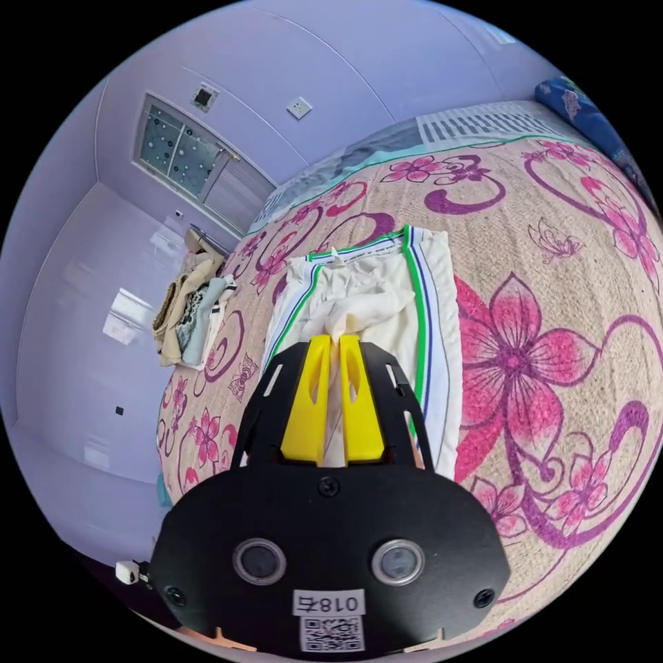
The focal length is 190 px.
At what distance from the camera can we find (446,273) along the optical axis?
15.5 cm

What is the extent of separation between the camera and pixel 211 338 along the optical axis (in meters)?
0.462

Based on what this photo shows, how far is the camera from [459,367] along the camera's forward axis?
125mm

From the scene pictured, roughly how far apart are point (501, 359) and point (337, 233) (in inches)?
11.24

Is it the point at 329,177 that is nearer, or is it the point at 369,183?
the point at 369,183

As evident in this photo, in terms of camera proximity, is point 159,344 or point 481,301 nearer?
point 481,301

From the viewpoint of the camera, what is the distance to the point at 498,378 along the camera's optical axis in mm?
105

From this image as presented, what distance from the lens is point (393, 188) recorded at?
0.869 feet

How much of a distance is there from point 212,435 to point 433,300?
1.341 feet

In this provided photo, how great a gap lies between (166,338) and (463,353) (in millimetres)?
558

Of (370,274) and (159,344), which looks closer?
(370,274)

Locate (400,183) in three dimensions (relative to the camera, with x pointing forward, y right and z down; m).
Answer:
(0.262, 0.116, -0.268)

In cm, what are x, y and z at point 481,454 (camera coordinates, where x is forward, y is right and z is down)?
(9.3, 9.8, 7.7)

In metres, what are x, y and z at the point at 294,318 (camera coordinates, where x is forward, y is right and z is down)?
(0.230, -0.047, -0.024)

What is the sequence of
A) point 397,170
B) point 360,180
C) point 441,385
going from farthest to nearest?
point 360,180
point 397,170
point 441,385

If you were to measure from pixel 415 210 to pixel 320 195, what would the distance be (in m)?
0.373

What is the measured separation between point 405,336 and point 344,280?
0.101 meters

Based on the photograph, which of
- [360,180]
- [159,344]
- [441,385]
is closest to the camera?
[441,385]

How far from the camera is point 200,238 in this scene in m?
1.559

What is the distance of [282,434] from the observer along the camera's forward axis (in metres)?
0.064

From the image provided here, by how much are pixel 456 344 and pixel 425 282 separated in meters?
0.062

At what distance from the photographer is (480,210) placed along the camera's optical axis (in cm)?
15.4

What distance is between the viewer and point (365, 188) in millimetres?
312
